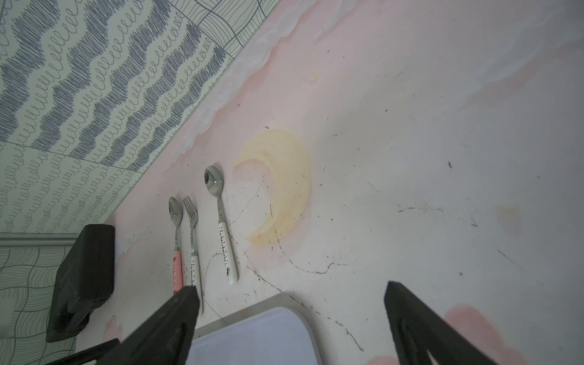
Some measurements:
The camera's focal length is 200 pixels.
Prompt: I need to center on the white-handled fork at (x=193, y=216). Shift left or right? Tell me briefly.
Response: The white-handled fork is positioned to the gripper's left.

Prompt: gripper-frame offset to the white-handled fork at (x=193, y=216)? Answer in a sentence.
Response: You'd move 17 cm to the left, 13 cm down and 24 cm forward.

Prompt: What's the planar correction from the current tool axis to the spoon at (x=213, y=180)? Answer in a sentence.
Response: It's 12 cm to the left and 6 cm down in the gripper's frame.

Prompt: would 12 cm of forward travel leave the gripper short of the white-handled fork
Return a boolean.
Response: True

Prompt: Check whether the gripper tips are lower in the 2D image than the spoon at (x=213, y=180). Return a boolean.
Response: True.

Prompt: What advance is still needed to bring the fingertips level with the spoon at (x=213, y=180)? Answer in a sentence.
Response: The axial distance from the jaws to the spoon at (x=213, y=180) is 23 cm.

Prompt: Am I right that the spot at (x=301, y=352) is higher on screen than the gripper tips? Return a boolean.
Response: False.

